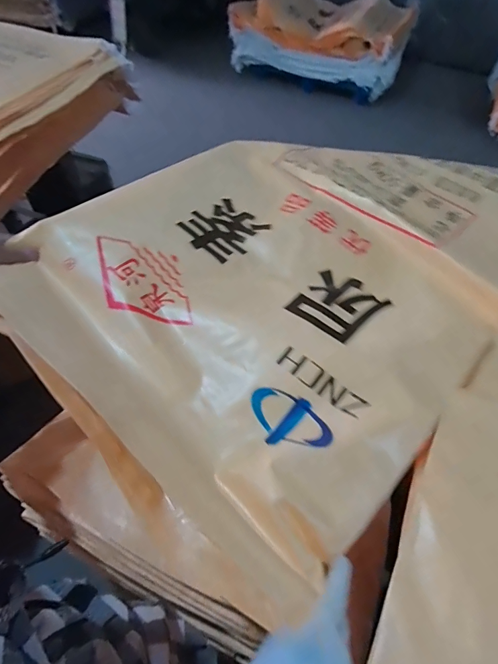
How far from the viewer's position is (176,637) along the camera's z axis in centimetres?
48.8

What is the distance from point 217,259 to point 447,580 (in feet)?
1.62

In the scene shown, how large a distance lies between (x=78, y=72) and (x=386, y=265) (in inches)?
37.90

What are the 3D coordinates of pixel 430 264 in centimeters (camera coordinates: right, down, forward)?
(28.2, -10.5, 57.1)

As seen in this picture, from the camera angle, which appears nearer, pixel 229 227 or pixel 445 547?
pixel 445 547

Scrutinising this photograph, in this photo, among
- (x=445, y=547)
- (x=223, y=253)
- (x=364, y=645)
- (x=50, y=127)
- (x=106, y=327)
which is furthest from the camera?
(x=50, y=127)

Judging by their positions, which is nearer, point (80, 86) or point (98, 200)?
point (98, 200)

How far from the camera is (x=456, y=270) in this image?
1.851ft

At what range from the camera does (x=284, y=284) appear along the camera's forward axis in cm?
56.1

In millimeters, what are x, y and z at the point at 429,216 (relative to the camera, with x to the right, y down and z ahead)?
(329, -209, 668)

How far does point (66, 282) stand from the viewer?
532 mm

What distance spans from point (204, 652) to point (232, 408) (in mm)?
303

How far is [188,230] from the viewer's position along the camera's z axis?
605 mm

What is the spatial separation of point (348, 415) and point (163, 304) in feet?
0.96

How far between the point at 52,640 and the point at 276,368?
13.87 inches

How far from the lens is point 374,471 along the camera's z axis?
16.41 inches

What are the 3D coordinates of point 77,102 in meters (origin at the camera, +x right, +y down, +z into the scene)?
(-0.429, -0.581, 0.971)

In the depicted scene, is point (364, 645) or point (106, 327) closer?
point (364, 645)

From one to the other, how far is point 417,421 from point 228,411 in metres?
0.22

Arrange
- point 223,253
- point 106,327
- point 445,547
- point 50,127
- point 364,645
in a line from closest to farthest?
point 364,645 < point 445,547 < point 106,327 < point 223,253 < point 50,127

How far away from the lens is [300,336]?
49.9cm

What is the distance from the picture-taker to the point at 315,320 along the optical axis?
516 mm

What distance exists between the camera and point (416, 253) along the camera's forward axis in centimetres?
58.9
